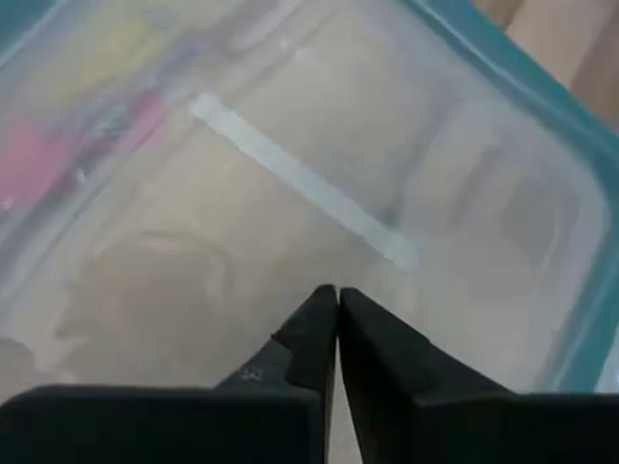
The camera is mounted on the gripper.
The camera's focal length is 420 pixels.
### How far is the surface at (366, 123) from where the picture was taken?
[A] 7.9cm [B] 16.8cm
B

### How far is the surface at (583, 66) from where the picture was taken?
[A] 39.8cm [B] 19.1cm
B

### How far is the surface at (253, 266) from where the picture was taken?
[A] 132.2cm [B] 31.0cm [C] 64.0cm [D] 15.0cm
D

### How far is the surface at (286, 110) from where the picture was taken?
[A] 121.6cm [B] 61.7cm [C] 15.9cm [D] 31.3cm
C

